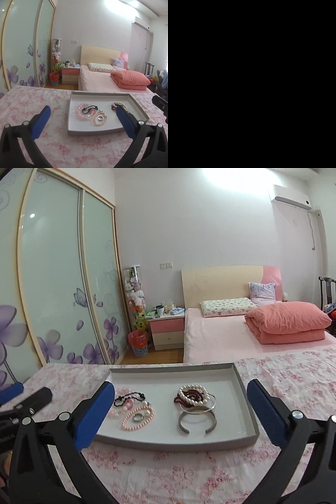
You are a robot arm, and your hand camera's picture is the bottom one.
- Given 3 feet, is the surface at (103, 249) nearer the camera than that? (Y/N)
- N.
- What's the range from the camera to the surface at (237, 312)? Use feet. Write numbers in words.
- Five feet.
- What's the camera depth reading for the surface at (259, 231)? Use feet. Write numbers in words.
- Five feet.
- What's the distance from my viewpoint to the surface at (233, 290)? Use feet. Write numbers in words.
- Seven feet.
